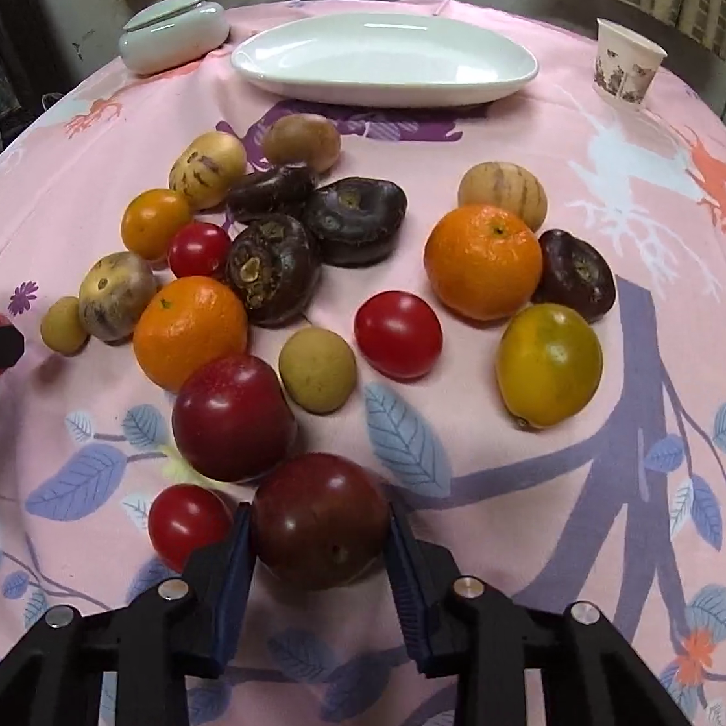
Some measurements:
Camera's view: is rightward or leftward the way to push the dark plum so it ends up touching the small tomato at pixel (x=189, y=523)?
Leftward.
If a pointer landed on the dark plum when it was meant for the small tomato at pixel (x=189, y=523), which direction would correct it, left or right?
Left.
